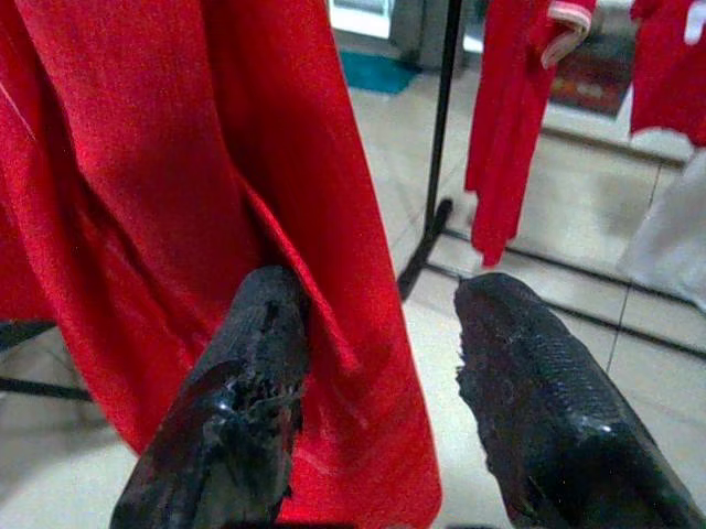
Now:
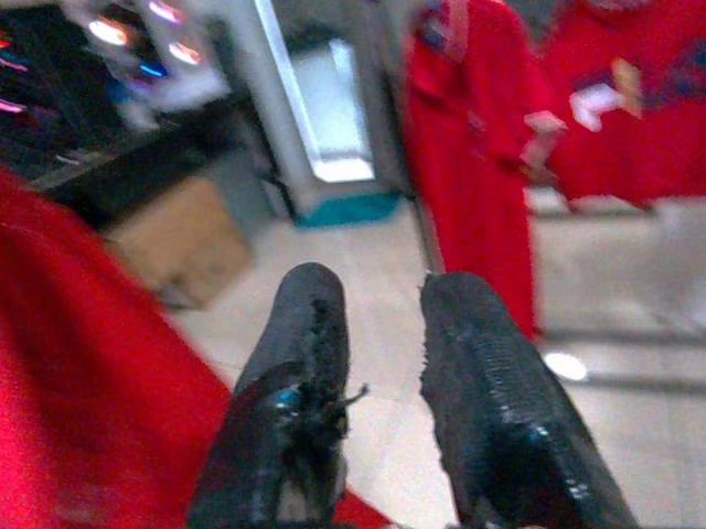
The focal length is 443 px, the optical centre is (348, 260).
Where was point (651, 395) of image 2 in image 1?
[593, 328]
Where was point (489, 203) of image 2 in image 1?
[521, 96]
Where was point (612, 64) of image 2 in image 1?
out of view
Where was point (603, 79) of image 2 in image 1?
out of view
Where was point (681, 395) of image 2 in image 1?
[618, 334]
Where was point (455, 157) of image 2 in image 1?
[503, 30]
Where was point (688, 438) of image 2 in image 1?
[610, 371]
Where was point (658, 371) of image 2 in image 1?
[606, 310]
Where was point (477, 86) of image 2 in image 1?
out of view
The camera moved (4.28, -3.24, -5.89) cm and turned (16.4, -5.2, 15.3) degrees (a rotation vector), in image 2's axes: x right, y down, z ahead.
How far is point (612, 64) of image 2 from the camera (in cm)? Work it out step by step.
Same point in image 1: out of view, so can't triangulate
Depth by eye ≈ 73.3 cm
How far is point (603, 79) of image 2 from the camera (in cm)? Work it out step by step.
Same point in image 1: out of view, so can't triangulate
Depth by eye ≈ 74.8 cm
